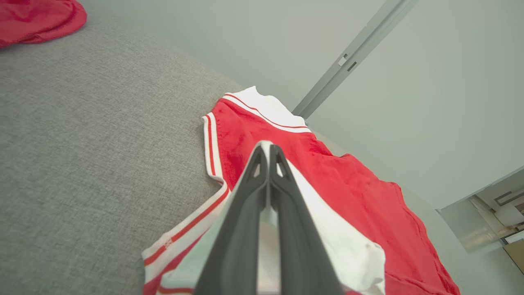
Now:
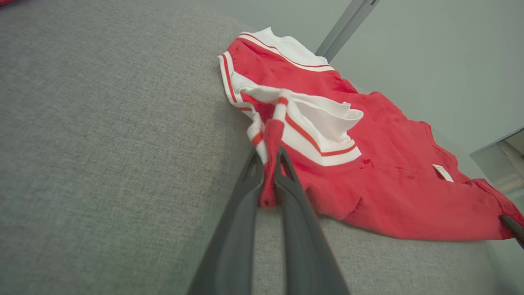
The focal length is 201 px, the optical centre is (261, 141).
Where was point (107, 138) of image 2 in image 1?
[65, 207]
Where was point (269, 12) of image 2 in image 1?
[257, 67]
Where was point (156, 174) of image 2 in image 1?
[110, 250]
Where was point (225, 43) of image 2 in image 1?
[209, 102]
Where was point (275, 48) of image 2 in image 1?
[256, 110]
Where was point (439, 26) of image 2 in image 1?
[407, 95]
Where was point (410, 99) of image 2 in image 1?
[382, 155]
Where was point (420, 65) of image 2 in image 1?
[391, 126]
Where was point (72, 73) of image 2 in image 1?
[43, 130]
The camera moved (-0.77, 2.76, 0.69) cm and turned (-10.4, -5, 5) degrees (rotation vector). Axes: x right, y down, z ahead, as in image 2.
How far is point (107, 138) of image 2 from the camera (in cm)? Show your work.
Match in image 1: (65, 207)
Lens distortion: too large to triangulate
Estimated depth ≈ 11.8 cm
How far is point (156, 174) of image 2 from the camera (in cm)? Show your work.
Match in image 1: (110, 250)
Lens distortion: too large to triangulate
Estimated depth ≈ 12.0 cm
